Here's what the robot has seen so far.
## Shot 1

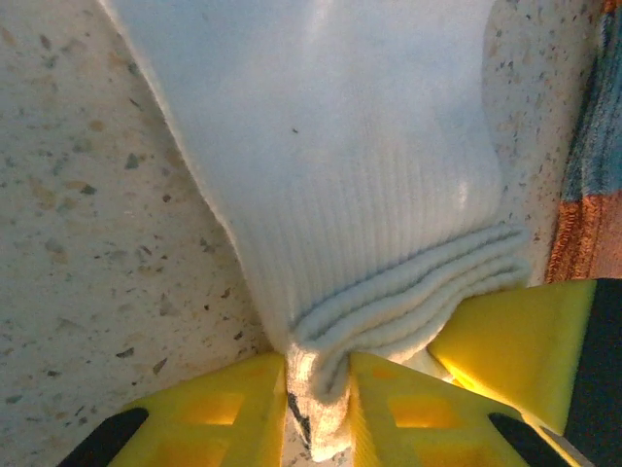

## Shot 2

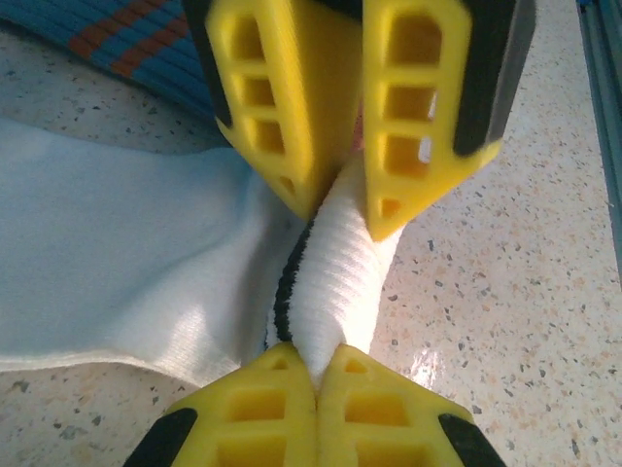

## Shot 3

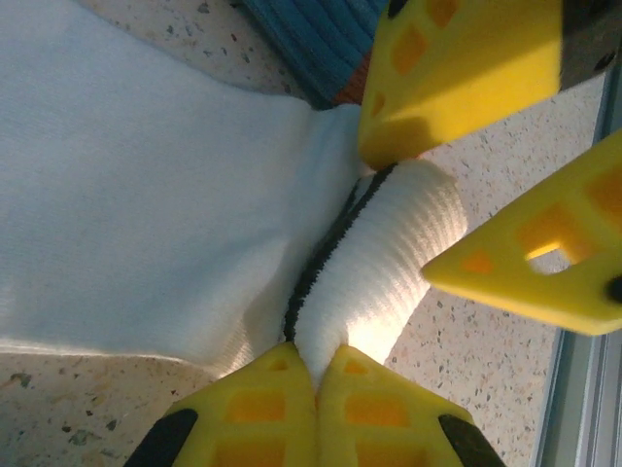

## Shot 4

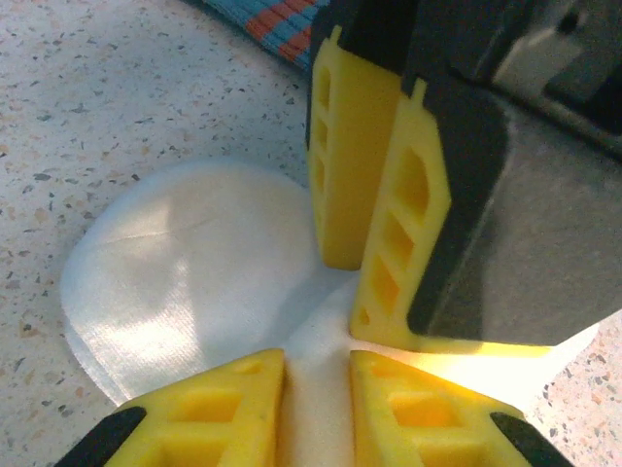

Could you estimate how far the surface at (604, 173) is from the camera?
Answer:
Approximately 1.8 inches.
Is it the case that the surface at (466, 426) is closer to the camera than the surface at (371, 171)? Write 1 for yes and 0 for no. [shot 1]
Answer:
1
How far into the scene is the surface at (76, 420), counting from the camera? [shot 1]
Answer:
About 2.9 inches.
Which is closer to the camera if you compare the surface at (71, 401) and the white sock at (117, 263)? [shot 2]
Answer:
Pretty sure it's the surface at (71, 401).
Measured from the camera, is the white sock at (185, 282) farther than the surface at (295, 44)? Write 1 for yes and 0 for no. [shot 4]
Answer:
0
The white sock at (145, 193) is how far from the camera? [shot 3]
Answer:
3.8 inches, roughly.
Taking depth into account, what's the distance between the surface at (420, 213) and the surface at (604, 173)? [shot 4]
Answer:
Around 1.0 inches.
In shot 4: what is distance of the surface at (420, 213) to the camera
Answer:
Estimated at 2.4 inches.
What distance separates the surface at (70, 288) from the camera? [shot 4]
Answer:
The surface at (70, 288) sits about 3.8 inches away.
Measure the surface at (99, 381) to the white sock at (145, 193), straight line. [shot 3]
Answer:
Looks like 1.8 inches.
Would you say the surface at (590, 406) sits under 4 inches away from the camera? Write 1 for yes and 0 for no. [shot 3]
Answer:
0
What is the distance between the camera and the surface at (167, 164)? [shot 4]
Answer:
I'd estimate 5.4 inches.
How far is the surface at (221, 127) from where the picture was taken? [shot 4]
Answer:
Depth: 5.9 inches.
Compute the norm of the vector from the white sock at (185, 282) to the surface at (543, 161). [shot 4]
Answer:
My estimate is 3.5 inches.
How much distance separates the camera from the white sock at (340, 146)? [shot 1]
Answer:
Around 3.3 inches.
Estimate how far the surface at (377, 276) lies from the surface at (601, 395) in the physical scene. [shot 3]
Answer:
My estimate is 9.1 inches.
